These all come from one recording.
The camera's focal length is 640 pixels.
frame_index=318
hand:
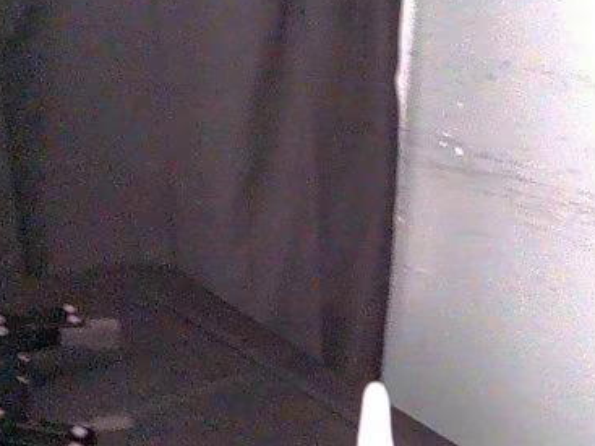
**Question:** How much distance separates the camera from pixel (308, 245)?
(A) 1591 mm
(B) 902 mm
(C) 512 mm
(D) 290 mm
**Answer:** B

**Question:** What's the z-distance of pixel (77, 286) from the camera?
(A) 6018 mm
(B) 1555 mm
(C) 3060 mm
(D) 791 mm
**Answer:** D

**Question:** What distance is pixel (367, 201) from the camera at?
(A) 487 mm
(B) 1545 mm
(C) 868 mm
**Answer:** C

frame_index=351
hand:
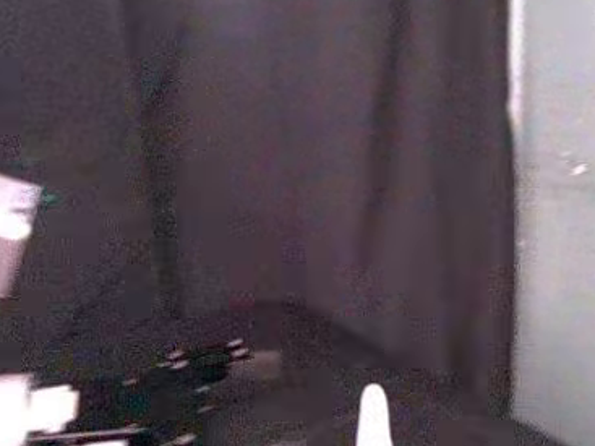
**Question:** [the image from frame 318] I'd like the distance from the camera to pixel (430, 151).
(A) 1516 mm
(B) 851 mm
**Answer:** B

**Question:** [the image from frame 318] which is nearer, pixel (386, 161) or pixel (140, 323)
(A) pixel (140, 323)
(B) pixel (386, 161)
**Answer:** A

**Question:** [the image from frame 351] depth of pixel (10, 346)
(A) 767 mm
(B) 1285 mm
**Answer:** A

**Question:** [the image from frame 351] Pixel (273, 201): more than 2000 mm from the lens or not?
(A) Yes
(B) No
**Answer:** B

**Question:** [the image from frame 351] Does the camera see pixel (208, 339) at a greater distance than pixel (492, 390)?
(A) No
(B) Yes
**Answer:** A

